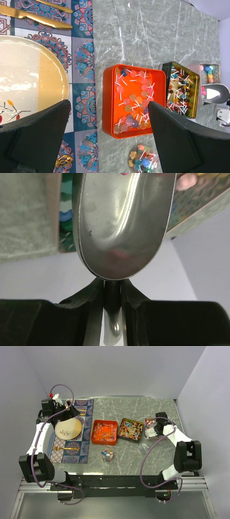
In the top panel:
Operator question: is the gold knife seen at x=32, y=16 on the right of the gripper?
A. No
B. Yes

A.

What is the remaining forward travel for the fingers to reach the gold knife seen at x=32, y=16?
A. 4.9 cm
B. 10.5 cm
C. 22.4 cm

C.

